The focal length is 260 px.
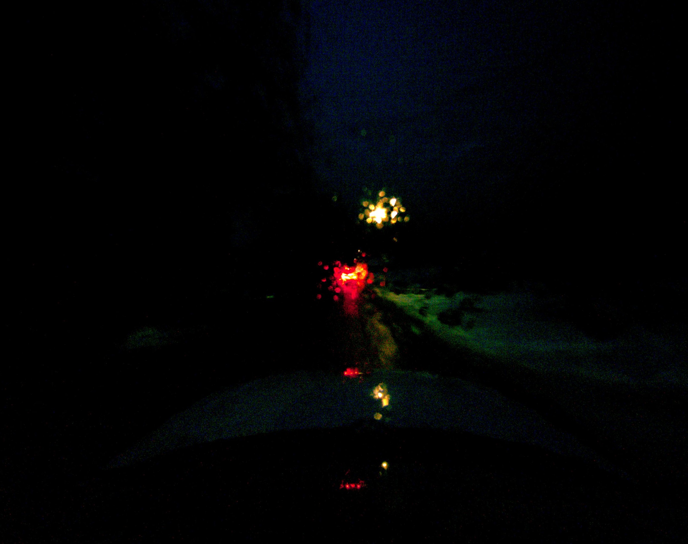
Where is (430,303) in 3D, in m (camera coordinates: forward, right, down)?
(11.39, 3.61, 1.42)

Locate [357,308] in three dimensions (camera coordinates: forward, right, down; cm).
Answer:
(1107, 36, 160)

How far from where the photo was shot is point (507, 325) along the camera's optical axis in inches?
245

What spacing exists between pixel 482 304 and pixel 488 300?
4.63 ft

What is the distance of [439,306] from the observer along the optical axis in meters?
9.92

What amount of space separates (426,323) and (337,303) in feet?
19.2

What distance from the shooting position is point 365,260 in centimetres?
7240

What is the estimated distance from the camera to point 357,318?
8400 millimetres

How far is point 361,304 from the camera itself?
39.5 ft

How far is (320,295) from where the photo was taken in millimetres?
17406

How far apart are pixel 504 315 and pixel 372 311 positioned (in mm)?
4260

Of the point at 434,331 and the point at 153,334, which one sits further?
the point at 153,334

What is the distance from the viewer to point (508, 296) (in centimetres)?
1204

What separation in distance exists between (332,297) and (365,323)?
8135 mm

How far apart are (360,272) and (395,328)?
6553 centimetres

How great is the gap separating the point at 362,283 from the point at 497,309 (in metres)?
63.7

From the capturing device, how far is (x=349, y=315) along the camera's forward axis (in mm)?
8993

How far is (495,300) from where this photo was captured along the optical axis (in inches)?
434

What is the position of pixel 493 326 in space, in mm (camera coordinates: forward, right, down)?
(6289, 3540, 1338)
